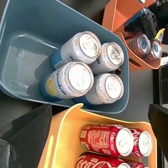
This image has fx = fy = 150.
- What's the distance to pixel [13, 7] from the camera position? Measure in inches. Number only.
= 9.8
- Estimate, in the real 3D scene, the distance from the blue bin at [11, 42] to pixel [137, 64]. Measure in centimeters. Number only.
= 34.5
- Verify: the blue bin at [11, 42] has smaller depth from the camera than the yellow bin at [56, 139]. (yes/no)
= no
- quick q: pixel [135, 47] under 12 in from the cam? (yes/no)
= no
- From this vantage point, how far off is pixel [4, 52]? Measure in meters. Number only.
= 0.308
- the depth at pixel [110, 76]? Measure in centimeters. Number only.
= 31.7
